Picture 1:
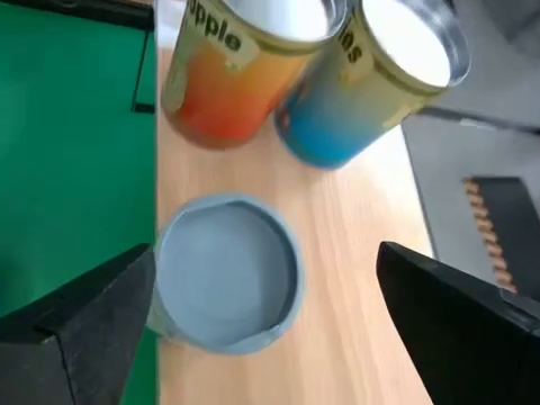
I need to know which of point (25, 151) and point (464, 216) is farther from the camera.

Point (464, 216).

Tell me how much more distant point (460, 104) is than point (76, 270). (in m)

Approx. 1.858 m.

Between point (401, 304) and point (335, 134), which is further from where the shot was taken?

Point (335, 134).

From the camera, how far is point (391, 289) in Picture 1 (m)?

Approx. 0.101 m.

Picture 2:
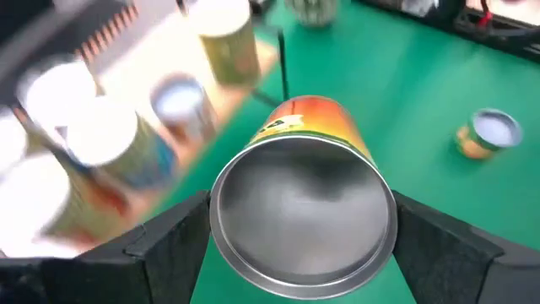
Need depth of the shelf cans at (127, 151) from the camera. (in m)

Approx. 0.245 m.

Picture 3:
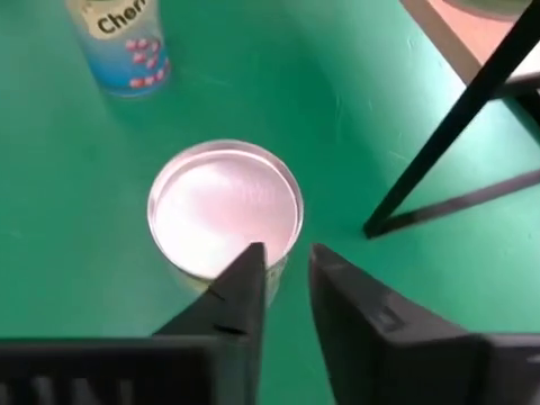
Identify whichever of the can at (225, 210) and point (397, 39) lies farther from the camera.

Point (397, 39).

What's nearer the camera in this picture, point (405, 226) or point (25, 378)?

Point (25, 378).

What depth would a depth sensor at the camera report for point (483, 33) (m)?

Approx. 0.152 m.

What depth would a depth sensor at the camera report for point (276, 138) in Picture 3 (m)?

Approx. 0.313 m.

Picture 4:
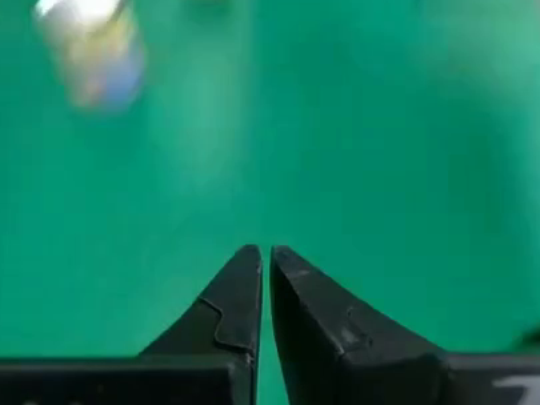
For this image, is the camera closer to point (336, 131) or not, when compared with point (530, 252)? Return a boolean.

False

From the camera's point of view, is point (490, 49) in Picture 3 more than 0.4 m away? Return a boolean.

False

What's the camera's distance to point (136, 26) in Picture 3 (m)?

Approx. 0.260 m.

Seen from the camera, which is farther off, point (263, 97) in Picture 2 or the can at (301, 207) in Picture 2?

Point (263, 97) in Picture 2.

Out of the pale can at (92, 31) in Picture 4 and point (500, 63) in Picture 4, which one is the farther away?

Point (500, 63) in Picture 4.

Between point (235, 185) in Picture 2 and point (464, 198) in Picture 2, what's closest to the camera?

Point (235, 185) in Picture 2.

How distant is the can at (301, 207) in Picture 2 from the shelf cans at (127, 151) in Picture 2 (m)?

Approx. 0.194 m.

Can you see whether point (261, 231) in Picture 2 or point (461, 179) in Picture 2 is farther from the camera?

Point (461, 179) in Picture 2.

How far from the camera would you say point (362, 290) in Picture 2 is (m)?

Approx. 0.390 m.

